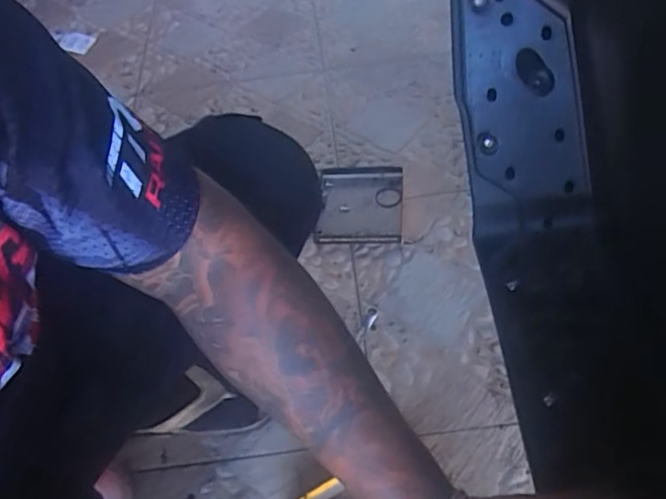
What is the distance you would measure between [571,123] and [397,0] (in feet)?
3.071

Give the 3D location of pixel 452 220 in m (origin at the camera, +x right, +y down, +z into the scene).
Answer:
(0.187, -0.045, 0.913)

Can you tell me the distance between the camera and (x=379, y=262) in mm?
893

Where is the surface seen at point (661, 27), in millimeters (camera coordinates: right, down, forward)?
(226, -153, 401)

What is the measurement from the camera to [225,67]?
1.234 meters

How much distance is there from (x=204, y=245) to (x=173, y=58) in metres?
1.032

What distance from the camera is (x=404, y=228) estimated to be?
2.943 ft

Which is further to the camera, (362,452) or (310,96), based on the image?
(310,96)

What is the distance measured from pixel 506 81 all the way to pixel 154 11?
3.744 feet

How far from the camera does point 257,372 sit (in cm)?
36.1

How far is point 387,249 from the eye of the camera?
2.928ft

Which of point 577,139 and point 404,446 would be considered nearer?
point 404,446

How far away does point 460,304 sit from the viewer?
0.820 m

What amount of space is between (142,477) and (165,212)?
1.629 feet

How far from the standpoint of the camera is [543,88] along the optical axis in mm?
495

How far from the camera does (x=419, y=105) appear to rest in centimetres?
108.6

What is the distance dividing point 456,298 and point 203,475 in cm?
40.8

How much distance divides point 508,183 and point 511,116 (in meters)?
0.058

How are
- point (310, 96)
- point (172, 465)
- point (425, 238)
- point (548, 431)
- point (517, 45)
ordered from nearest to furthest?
point (548, 431)
point (517, 45)
point (172, 465)
point (425, 238)
point (310, 96)

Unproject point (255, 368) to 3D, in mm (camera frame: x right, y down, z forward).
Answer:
(-48, 73, 361)

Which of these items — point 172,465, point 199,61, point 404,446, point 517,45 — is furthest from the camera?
point 199,61

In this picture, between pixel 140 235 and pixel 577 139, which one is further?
pixel 577 139

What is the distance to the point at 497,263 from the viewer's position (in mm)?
519
